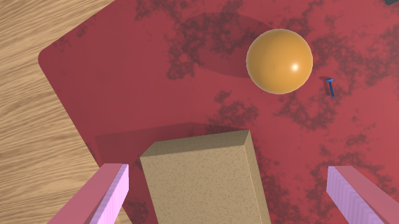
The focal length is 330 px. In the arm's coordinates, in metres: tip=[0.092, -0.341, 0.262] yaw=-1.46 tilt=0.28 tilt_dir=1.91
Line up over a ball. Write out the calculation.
Ball: at (279, 61)
Spot straight below the gripper: (269, 69)
Gap right in the image ~ 0.009 m
Gap up in the image ~ 0.009 m
Image right, in the arm's axes = (cos(yaw), sin(yaw)) = (cos(-1.46), sin(-1.46)) = (0.111, -0.994)
Image up, in the arm's axes = (-sin(yaw), cos(yaw)) = (0.994, 0.111)
Move = gap right * image right + gap up * image up = 0.009 * (0.111, -0.994) + 0.009 * (0.994, 0.111) = (0.010, -0.008) m
Target = tip + move = (0.092, -0.341) + (0.010, -0.008) = (0.102, -0.349) m
Length of the move = sqrt(0.010**2 + (-0.008)**2) = 0.013 m
Lined up already (within 0.02 m)? 0.013 < 0.02, so yes
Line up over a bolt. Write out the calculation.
Bolt: at (330, 86)
Spot straight below the gripper: (269, 69)
Gap right in the image ~ 0.063 m
Gap up in the image ~ -0.026 m
Image right, in the arm's axes = (cos(yaw), sin(yaw)) = (cos(-1.46), sin(-1.46)) = (0.111, -0.994)
Image up, in the arm's axes = (-sin(yaw), cos(yaw)) = (0.994, 0.111)
Move = gap right * image right + gap up * image up = 0.063 * (0.111, -0.994) + (-0.026) * (0.994, 0.111) = (-0.019, -0.066) m
Target = tip + move = (0.092, -0.341) + (-0.019, -0.066) = (0.073, -0.407) m
Length of the move = sqrt((-0.019)**2 + (-0.066)**2) = 0.069 m
Lined up already (within 0.02 m)? 0.069 >= 0.02, so no
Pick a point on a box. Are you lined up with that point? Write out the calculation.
Box: at (207, 187)
Spot straight below the gripper: (269, 69)
Gap right in the image ~ -0.063 m
Gap up in the image ~ -0.146 m
Image right, in the arm's axes = (cos(yaw), sin(yaw)) = (cos(-1.46), sin(-1.46)) = (0.111, -0.994)
Image up, in the arm's axes = (-sin(yaw), cos(yaw)) = (0.994, 0.111)
Move = gap right * image right + gap up * image up = -0.063 * (0.111, -0.994) + (-0.146) * (0.994, 0.111) = (-0.152, 0.046) m
Target = tip + move = (0.092, -0.341) + (-0.152, 0.046) = (-0.060, -0.295) m
Length of the move = sqrt((-0.152)**2 + 0.046**2) = 0.159 m
Lined up (within 0.02 m)? 0.159 >= 0.02, so no
